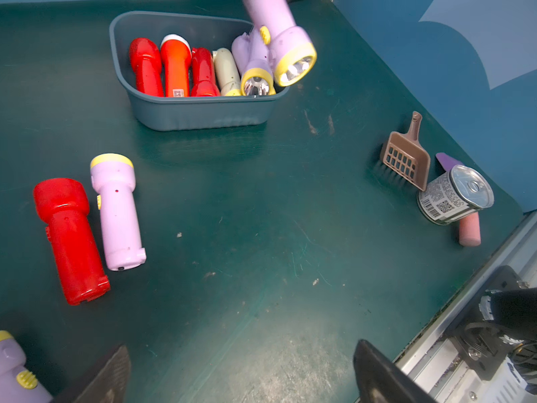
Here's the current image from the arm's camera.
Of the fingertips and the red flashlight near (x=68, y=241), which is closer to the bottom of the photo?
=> the fingertips
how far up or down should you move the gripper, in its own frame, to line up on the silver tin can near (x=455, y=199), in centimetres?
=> 5.2cm down
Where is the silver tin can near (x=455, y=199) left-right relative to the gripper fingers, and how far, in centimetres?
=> 32.3cm to the right
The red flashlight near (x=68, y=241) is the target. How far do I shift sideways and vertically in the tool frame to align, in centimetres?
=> 16.4cm to the left and 3.4cm down
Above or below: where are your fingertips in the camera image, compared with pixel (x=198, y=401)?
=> above
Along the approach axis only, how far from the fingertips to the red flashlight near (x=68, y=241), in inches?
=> 4.6in
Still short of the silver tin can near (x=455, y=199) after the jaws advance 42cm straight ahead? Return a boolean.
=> false
